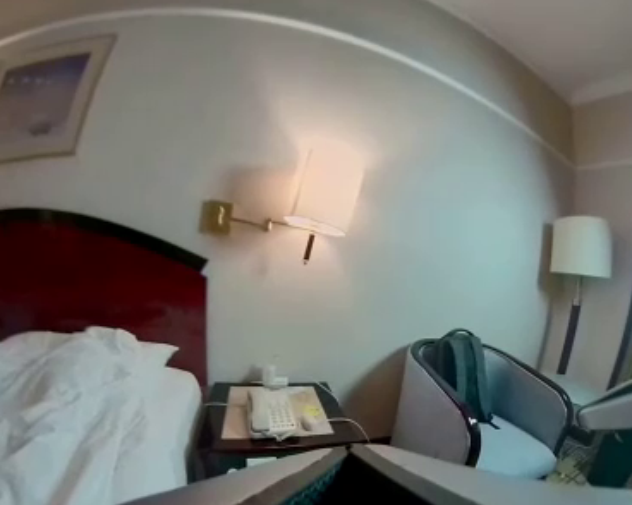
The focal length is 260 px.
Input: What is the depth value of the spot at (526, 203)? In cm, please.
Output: About 147.8 cm
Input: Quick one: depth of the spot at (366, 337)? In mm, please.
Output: About 1186 mm
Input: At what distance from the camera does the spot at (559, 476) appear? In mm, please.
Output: About 776 mm
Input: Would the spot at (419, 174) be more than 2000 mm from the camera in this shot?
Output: No
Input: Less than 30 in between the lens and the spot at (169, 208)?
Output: No
